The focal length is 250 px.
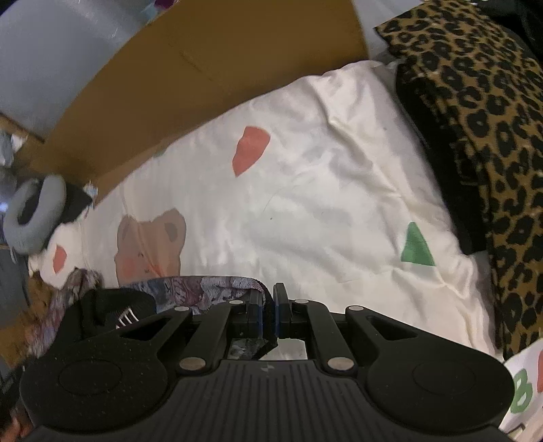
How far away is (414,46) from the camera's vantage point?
168 millimetres

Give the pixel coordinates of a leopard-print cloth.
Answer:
(482, 112)

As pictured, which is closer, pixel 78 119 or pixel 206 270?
pixel 206 270

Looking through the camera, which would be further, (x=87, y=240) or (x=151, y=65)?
(x=87, y=240)

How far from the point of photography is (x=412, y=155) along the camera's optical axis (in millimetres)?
217

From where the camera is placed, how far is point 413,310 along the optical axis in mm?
176

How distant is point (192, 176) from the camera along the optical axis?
36.6cm

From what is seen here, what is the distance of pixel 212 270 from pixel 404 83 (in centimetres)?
30.0

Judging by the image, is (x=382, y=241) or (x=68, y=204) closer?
(x=382, y=241)

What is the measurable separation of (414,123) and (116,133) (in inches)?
22.12

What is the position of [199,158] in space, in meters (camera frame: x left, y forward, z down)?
(0.109, 0.374, -0.114)

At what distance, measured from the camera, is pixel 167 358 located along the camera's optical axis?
6.1 centimetres

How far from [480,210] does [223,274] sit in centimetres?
26.5

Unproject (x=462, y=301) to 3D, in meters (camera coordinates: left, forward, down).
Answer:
(-0.160, 0.156, 0.058)

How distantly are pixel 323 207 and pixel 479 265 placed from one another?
0.16 metres

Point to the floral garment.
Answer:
(210, 286)

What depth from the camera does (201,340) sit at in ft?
0.22

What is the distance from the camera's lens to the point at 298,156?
0.28 metres

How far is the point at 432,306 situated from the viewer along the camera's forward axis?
16.7cm
